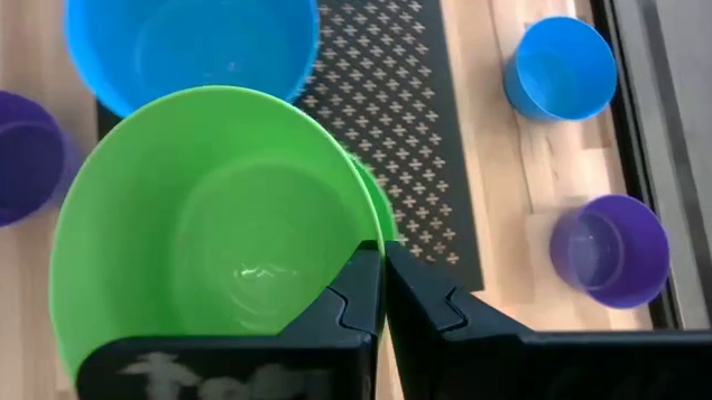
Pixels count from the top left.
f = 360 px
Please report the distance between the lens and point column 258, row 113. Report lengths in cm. It's 12.6 centimeters away.
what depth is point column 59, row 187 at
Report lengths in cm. Approximately 30.7 centimeters.
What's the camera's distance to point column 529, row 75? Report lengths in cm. Depth: 43.5 centimeters.
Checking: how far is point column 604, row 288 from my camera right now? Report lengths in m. The camera is 0.411 meters from point column 604, row 288.
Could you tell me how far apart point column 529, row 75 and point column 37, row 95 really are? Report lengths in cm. Just about 52.6 centimeters.
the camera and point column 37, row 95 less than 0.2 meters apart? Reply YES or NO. NO.
